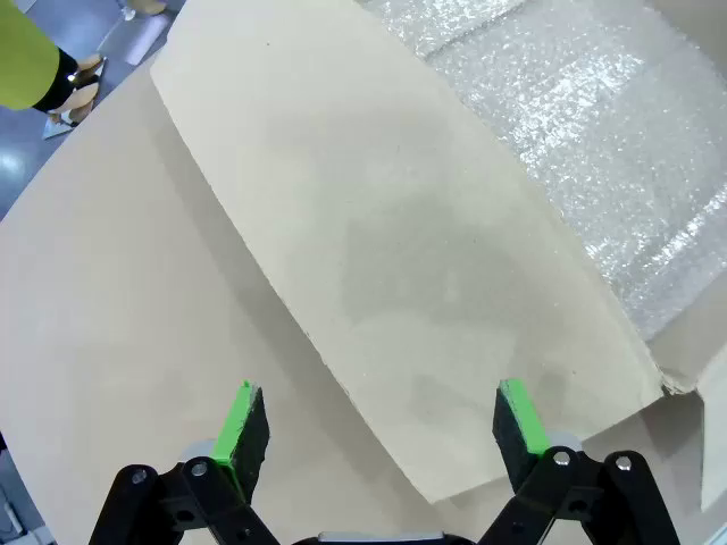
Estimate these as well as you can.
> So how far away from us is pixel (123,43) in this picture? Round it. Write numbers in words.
one hundred thirty-five centimetres
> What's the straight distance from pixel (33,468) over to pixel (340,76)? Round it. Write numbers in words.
forty-three centimetres
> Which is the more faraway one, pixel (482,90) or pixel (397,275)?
pixel (482,90)
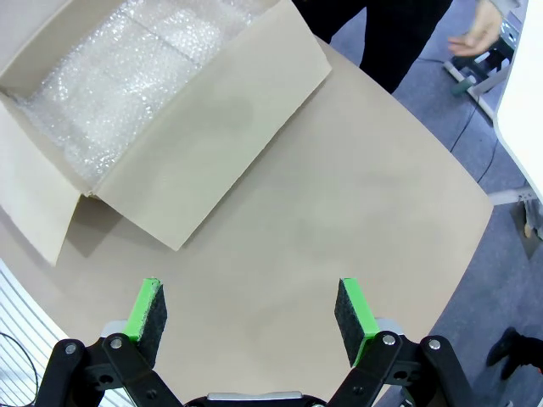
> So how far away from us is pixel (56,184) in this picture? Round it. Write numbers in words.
twenty-eight centimetres
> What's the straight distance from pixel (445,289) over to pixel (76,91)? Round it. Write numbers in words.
sixty-six centimetres
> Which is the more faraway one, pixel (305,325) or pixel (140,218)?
pixel (305,325)
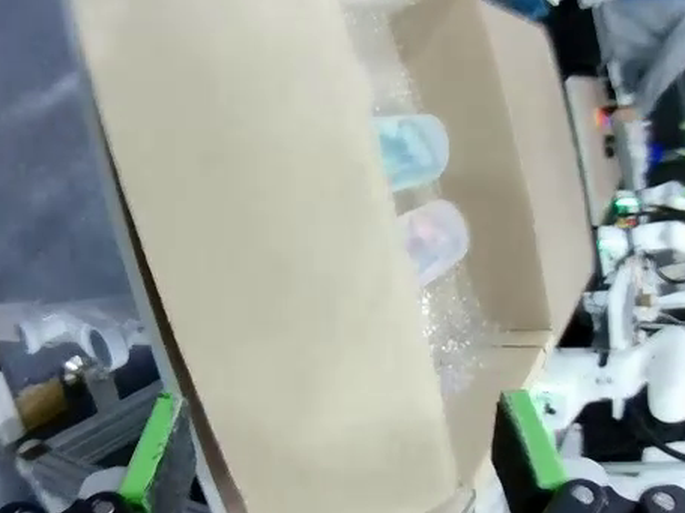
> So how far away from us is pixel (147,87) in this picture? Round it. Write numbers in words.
twenty-one centimetres
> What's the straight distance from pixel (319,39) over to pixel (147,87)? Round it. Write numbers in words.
nine centimetres
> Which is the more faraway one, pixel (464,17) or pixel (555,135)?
pixel (555,135)
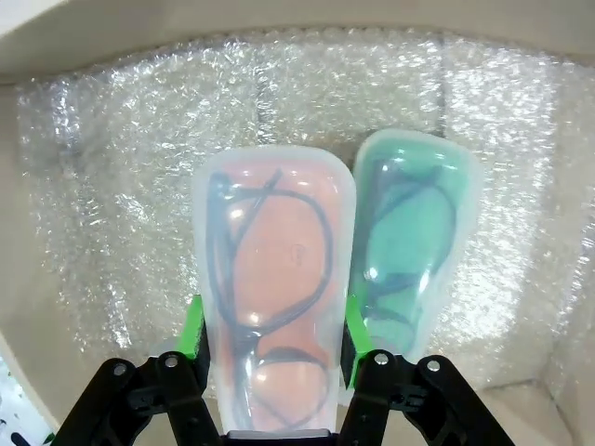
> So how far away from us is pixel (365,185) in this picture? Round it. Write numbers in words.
fifteen centimetres
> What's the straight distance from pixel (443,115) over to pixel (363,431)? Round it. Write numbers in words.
fourteen centimetres
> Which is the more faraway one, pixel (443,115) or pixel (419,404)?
pixel (443,115)
